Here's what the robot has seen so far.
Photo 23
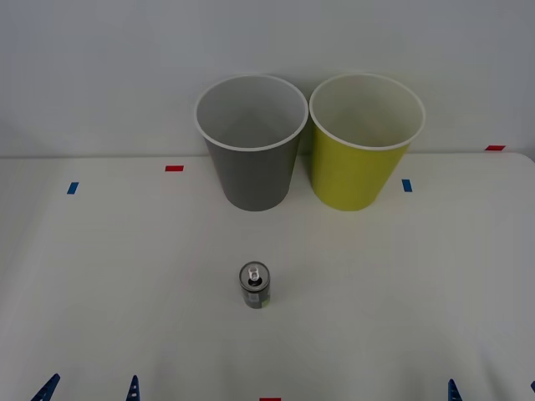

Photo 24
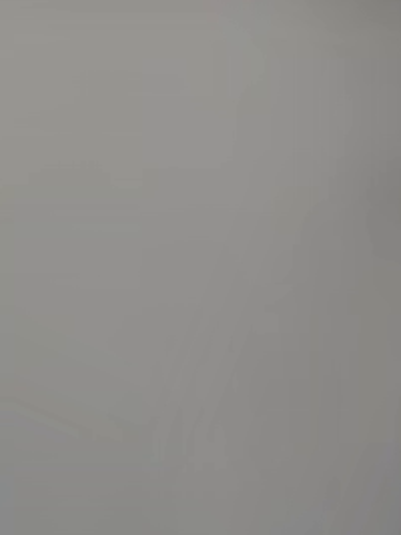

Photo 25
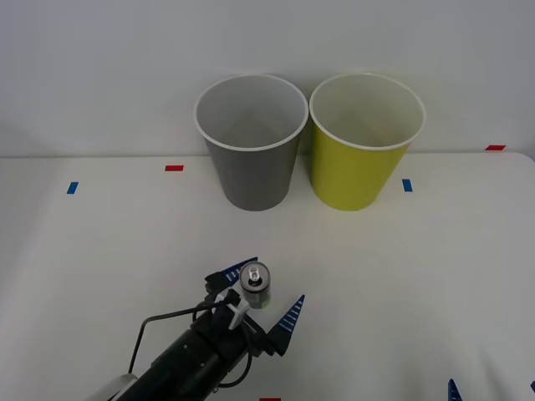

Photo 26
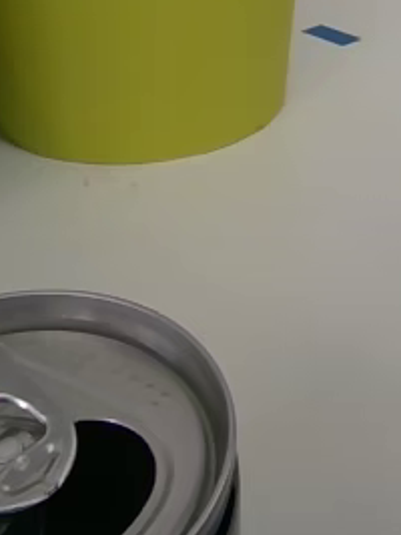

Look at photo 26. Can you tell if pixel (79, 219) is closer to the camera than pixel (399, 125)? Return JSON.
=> {"estimate": true}
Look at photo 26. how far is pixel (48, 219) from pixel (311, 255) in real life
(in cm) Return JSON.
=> {"estimate_cm": 11.1}
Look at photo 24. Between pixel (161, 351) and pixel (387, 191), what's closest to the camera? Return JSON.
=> {"estimate": "pixel (161, 351)"}
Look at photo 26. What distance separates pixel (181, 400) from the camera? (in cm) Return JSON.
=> {"estimate_cm": 10.0}
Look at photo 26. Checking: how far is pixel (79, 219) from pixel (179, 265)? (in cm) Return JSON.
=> {"estimate_cm": 5.6}
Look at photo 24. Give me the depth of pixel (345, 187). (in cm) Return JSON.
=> {"estimate_cm": 36.9}
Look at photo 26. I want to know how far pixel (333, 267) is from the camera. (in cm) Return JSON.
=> {"estimate_cm": 29.1}
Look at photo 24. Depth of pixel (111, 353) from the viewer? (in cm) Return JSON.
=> {"estimate_cm": 30.6}
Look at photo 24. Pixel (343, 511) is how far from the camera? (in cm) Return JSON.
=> {"estimate_cm": 24.7}
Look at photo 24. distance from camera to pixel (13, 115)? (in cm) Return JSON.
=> {"estimate_cm": 45.5}
